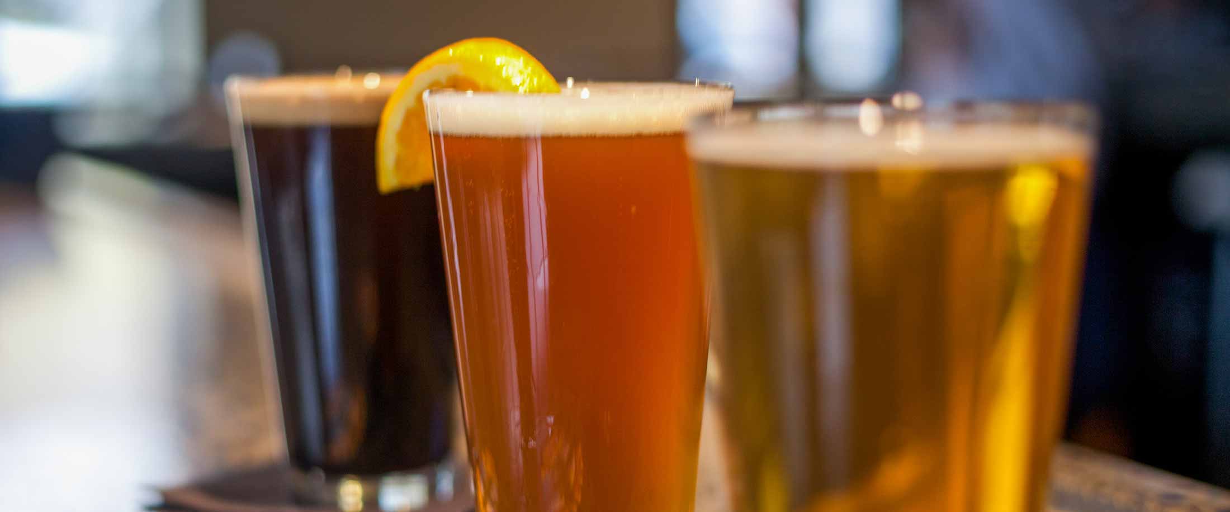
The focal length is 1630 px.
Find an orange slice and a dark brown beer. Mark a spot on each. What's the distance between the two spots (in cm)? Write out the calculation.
Orange slice: pixel (446, 74), depth ~ 44.6 cm
Dark brown beer: pixel (348, 281), depth ~ 52.4 cm
Gap in the image plane ~ 7.0 cm
Depth gap = 52.4 - 44.6 = 7.8 cm
Straight-line distance = sqrt(gap in the image plane**2 + depth gap**2) = sqrt(7.0**2 + 7.8**2) = 10.5 cm
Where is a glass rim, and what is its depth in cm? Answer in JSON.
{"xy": [907, 112], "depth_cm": 33.3}
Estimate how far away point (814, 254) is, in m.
0.331
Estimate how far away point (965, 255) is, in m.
0.327
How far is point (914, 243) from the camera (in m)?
0.326
